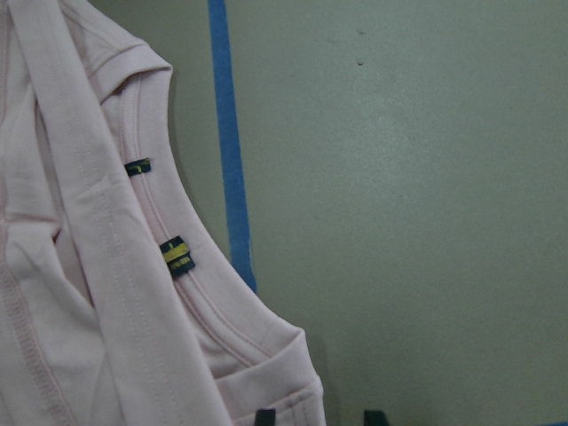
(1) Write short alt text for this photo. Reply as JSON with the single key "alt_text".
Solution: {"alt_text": "A pale pink garment lying on a plain surface marked with a blue line"}
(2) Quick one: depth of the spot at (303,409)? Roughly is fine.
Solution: 6 inches
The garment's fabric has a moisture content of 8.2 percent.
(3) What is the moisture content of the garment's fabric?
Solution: 8.2 percent
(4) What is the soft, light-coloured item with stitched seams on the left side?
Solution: It is a pale pink fabric garment.
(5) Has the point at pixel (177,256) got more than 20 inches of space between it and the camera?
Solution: no
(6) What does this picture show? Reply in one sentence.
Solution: A pale pink piece of clothing lies loosely folded on a plain greyish-green surface, with the dark tips of a gripper at the bottom edge.
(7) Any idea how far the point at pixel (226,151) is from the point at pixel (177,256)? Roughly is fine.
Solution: 2 inches
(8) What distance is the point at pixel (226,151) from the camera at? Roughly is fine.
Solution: 8 inches
